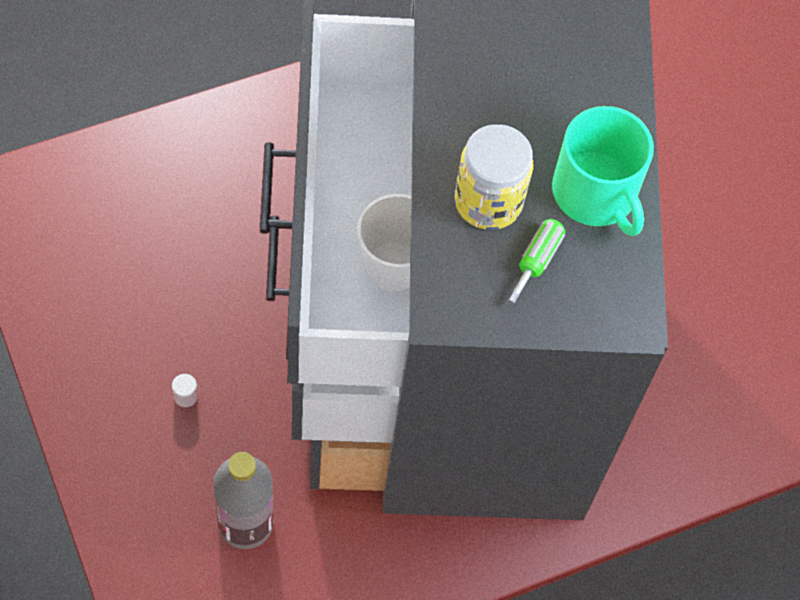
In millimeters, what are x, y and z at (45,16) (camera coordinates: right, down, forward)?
(-666, -533, 3319)

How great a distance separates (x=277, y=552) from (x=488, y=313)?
56.0cm

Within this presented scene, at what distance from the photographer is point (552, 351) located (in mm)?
1712

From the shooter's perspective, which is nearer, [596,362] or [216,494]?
[596,362]

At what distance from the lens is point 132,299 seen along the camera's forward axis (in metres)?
2.269

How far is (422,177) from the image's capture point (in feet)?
5.846

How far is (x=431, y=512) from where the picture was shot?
216.0cm

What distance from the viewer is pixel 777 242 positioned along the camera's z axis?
2361 millimetres

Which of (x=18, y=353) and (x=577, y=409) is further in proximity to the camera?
(x=18, y=353)

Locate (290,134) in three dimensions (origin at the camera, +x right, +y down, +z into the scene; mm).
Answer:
(-148, -224, 2388)

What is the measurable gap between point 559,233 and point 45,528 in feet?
4.728

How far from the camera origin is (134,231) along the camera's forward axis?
2.311 metres

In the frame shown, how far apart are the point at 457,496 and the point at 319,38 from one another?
22.68 inches

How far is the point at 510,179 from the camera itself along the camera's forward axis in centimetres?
167.5

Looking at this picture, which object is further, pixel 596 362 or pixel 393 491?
pixel 393 491

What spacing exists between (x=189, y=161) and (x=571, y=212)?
0.756 meters

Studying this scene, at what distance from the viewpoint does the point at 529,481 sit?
2.052 metres
